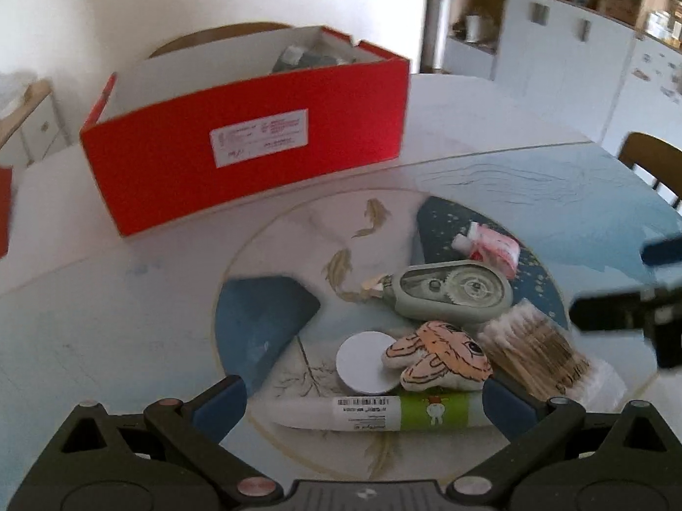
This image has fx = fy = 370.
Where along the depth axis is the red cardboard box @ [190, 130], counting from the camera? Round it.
Around 23 cm.
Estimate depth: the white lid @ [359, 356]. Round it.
20 cm.
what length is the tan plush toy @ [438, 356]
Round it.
I make the tan plush toy @ [438, 356] about 5 cm.
